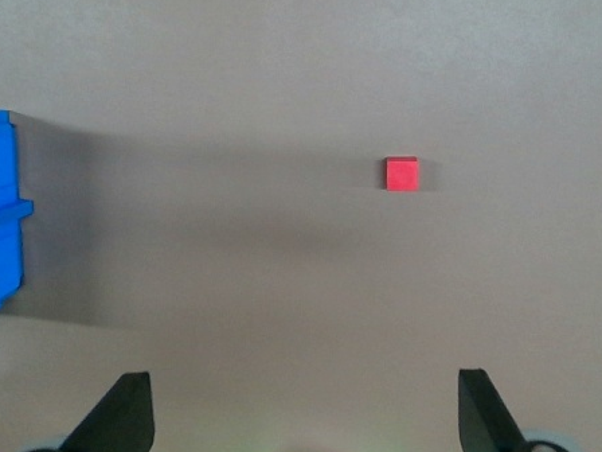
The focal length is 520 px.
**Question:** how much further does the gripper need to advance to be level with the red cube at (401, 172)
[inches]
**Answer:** 17.3 inches ahead.

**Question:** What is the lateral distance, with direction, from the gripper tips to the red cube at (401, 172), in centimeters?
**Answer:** It's 8.4 centimeters to the right.

